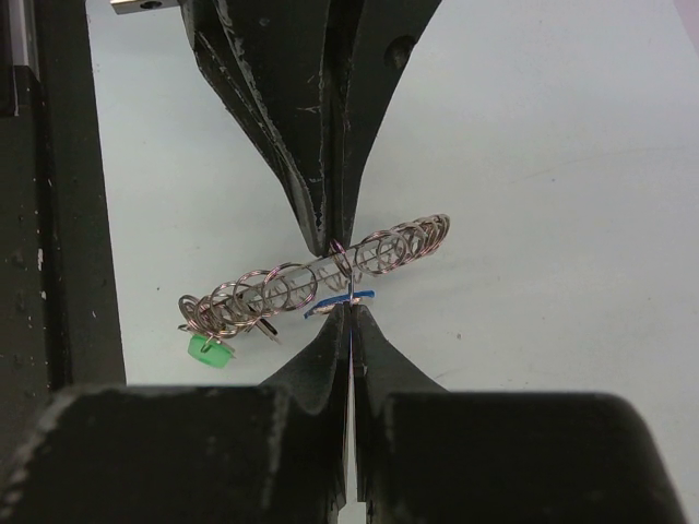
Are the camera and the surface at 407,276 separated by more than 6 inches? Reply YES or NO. YES
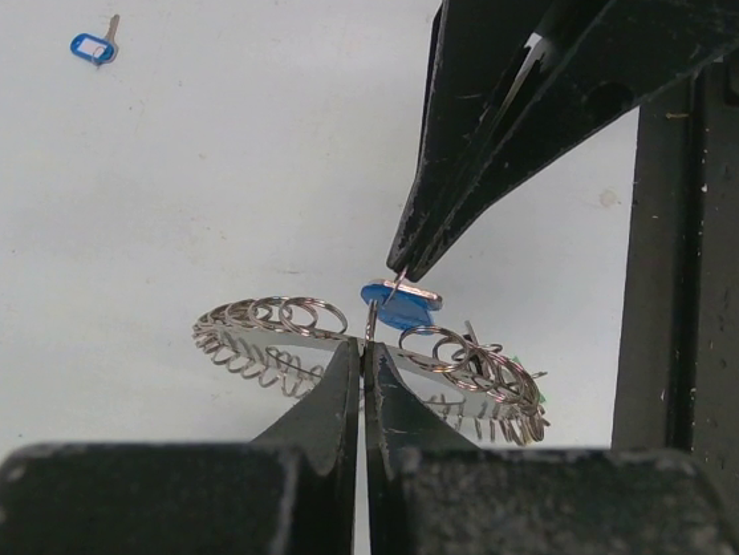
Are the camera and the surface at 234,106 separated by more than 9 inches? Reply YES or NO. YES
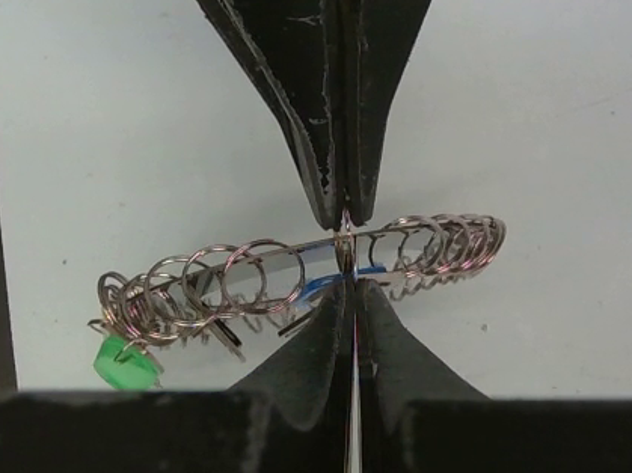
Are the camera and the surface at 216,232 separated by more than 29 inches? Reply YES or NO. NO
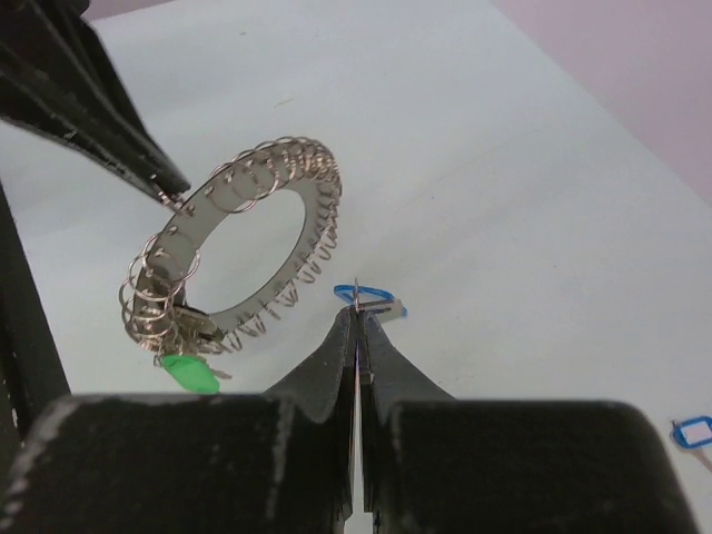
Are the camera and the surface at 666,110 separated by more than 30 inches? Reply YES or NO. NO
